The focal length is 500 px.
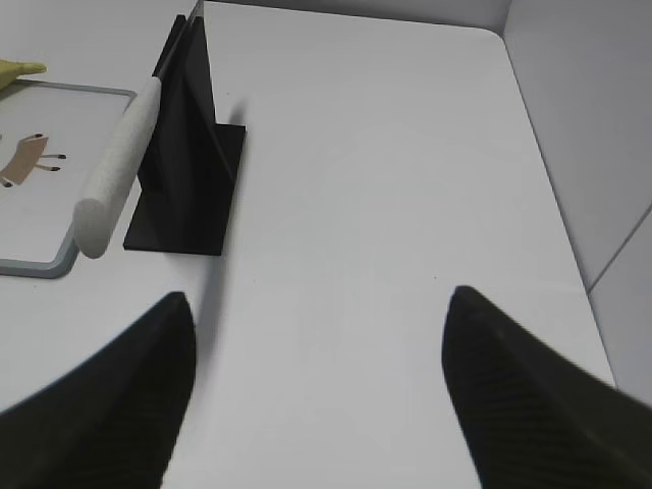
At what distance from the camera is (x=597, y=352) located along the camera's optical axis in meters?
0.383

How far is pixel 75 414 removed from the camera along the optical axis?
72 mm

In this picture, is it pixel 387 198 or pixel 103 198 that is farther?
pixel 387 198

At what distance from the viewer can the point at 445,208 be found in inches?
17.98

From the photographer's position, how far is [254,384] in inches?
13.61

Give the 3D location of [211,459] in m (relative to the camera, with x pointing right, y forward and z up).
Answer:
(-0.073, 0.315, -0.147)

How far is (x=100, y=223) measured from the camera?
0.814 ft

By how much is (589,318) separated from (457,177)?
0.548 feet

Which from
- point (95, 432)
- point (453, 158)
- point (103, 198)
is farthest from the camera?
point (453, 158)

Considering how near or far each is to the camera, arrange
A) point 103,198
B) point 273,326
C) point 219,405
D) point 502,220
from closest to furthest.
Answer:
point 103,198, point 219,405, point 273,326, point 502,220

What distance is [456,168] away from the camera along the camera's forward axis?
1.607 feet

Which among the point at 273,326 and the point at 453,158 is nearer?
the point at 273,326

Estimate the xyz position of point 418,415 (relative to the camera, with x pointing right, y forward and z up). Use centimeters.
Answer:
(6.1, 34.2, -12.9)

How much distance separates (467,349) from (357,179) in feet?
1.212

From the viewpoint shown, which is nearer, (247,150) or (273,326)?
(273,326)

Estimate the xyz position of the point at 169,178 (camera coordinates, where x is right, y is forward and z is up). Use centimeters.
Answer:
(-11.0, 34.7, 3.2)

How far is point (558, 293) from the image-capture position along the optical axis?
41.1cm

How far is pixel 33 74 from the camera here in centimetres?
52.3

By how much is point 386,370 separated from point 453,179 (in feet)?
0.677

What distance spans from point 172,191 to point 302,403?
0.571ft

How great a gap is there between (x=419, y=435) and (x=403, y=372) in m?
0.043

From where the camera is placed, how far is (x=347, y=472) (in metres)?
0.317

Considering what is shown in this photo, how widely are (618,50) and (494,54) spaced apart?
232mm
